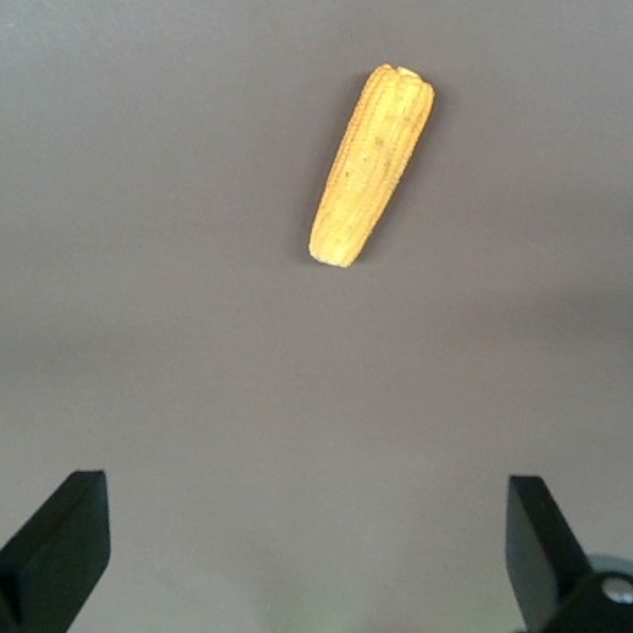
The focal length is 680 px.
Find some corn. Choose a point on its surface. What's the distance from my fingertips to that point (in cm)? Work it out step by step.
Where the fingertips would meet: at (314, 491), depth: about 16.4 cm
Corn: at (395, 102), depth: about 48.2 cm
Ahead = object depth - fingertip depth = 48.2 - 16.4 = 31.8 cm
Right of the fingertips: about 3.7 cm
Down from the fingertips: about -16.1 cm
Straight-line distance = sqrt(ahead^2 + right^2 + down^2) = sqrt(31.8^2 + 3.7^2 + (-16.1)^2) = 35.8 cm
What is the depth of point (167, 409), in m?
0.596
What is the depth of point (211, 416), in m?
0.597
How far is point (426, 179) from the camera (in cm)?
54.0
